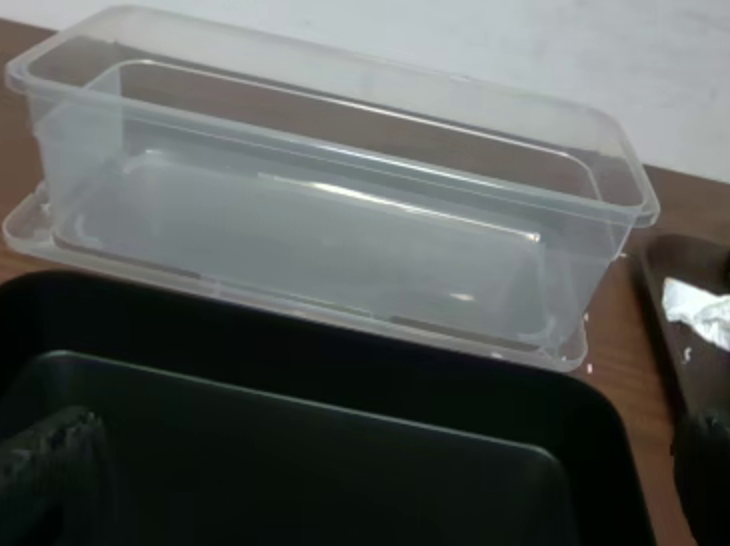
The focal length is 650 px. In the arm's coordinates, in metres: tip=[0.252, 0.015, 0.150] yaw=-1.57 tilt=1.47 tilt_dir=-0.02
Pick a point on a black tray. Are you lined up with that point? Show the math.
Black tray: pixel (327, 449)
Spot straight below the gripper: below the picture
Offset right in the picture ~ 0.007 m
Offset up in the picture ~ 0.121 m
Picture right, in the arm's axes = (cos(yaw), sin(yaw)) = (cos(-1.57), sin(-1.57)) = (0.001, -1.000)
Picture up, in the arm's axes = (-sin(yaw), cos(yaw)) = (1.000, 0.001)
Move = offset right * picture right + offset up * picture up = 0.007 * (0.001, -1.000) + 0.121 * (1.000, 0.001) = (0.121, -0.007) m
New position = tip + move = (0.252, 0.015) + (0.121, -0.007) = (0.373, 0.008) m
Length of the move = sqrt(0.121**2 + (-0.007)**2) = 0.121 m
Lined up (within 0.02 m)? 0.121 >= 0.02, so no
